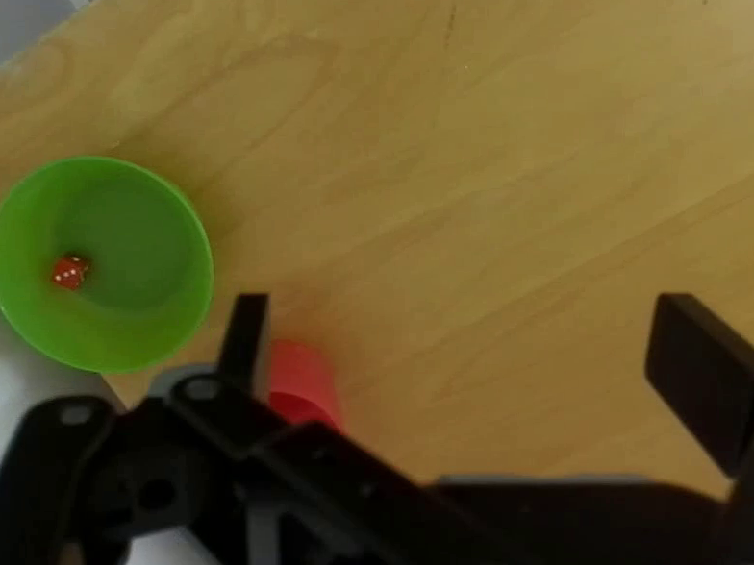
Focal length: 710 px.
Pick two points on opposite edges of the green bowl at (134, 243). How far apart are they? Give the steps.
True size ≈ 12.0 cm
Opposite edges: (5, 198), (195, 331)
Size in the image = √((195 − 5)² + (331 − 198)²) = 232 px
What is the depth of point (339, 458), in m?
0.091
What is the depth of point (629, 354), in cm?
42.7
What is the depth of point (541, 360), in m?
0.429
